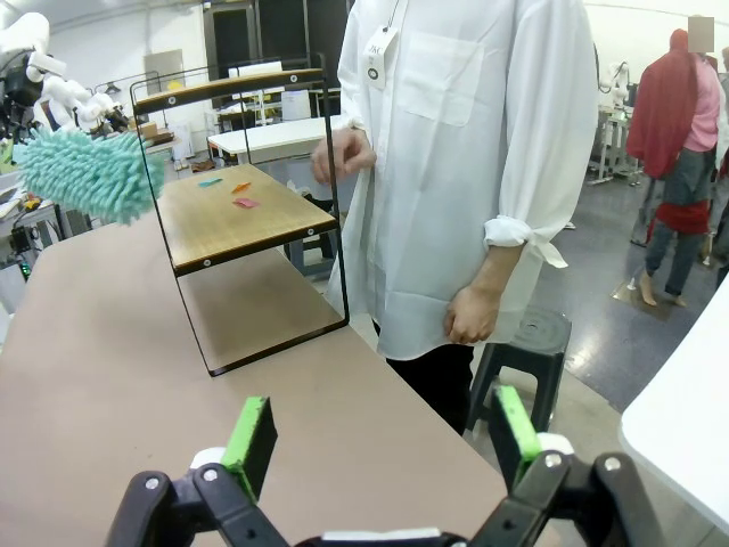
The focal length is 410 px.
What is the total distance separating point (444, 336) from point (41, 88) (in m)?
0.876

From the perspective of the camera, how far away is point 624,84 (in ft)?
10.957

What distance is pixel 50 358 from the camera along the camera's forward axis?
0.526 metres

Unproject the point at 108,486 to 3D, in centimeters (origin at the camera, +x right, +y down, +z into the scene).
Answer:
(-27.6, 21.8, 34.5)

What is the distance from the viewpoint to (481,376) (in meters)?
1.270

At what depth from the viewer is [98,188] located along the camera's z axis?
0.414m

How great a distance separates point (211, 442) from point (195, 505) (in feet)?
1.177

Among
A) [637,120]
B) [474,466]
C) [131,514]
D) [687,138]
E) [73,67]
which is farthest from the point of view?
[73,67]

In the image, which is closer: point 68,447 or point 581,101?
point 68,447

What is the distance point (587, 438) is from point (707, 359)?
94.1 cm

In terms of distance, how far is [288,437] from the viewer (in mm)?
415

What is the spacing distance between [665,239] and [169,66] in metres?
6.338

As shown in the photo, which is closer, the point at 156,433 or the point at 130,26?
the point at 156,433

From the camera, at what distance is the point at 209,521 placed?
93 mm

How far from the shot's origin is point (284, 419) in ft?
1.430

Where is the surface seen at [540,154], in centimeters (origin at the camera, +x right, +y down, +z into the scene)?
(23.6, -17.3, 49.5)

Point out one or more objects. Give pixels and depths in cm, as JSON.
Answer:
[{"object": "stool", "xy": [526, 343], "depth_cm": 116.6}, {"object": "shelf", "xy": [245, 222], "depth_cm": 51.1}]

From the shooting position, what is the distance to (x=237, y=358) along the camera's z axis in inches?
20.82
